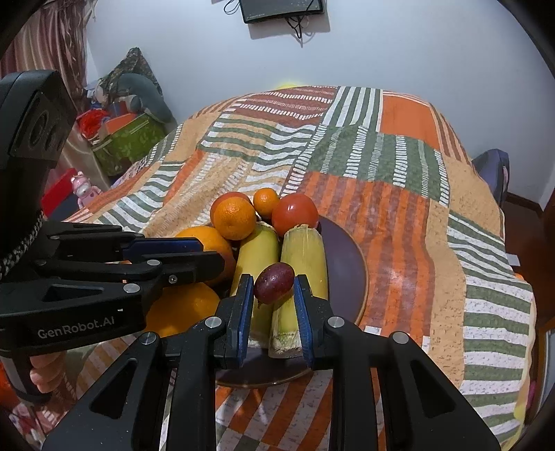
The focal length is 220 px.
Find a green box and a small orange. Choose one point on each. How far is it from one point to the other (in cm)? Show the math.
Green box: at (128, 144), depth ≈ 109.7 cm
Small orange: at (234, 215), depth ≈ 17.5 cm
Difference across the image ≈ 105.9 cm
Depth difference = 109.7 - 17.5 = 92.2 cm
Total distance = sqrt(difference across the image^2 + depth difference^2) = sqrt(105.9^2 + 92.2^2) = 140.4 cm
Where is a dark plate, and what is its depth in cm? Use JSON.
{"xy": [347, 278], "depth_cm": 15.8}
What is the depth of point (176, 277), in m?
0.101
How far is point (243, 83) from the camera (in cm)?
101.5
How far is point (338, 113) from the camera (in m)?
0.341
